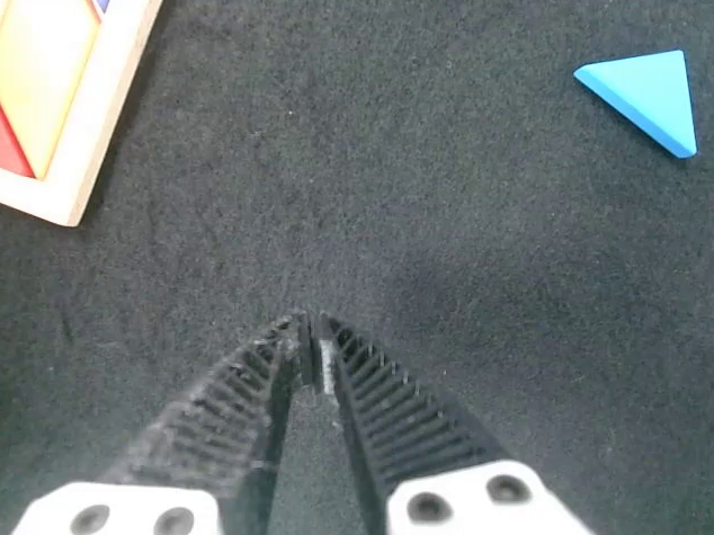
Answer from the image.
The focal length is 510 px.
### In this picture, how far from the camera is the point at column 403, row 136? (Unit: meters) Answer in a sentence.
The point at column 403, row 136 has a depth from the camera of 0.173 m.

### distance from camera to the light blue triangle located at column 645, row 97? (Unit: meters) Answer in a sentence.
The distance between the lens and the light blue triangle located at column 645, row 97 is 0.172 m.

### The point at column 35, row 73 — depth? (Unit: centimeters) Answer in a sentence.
The point at column 35, row 73 has a depth from the camera of 15.7 cm.

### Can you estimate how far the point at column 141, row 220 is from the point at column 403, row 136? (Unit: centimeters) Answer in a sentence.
A string stretched from the point at column 403, row 136 to the point at column 141, row 220 would measure 9.1 cm.

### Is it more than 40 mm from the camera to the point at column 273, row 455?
Yes

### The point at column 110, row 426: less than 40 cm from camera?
Yes

